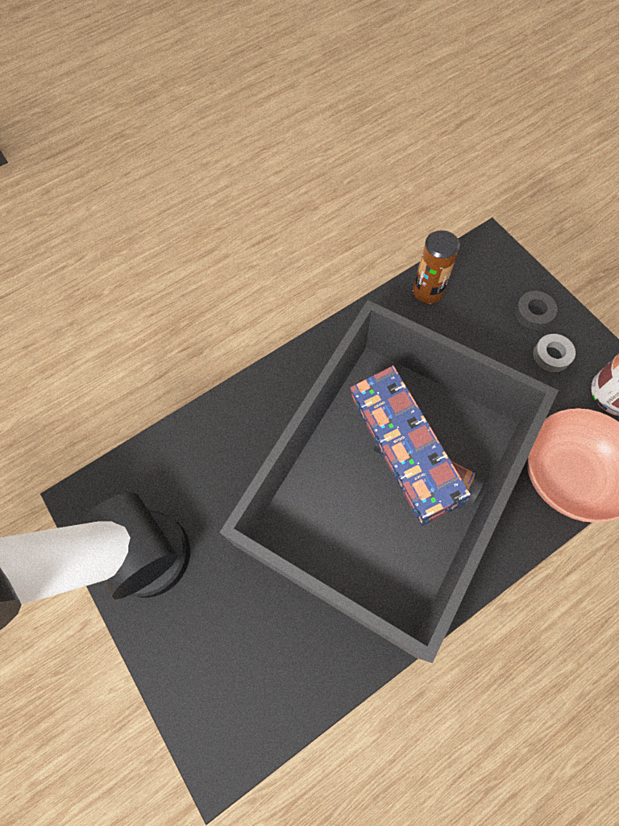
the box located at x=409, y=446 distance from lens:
725 millimeters
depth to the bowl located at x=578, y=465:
832 millimeters
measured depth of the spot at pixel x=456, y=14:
2255 millimeters
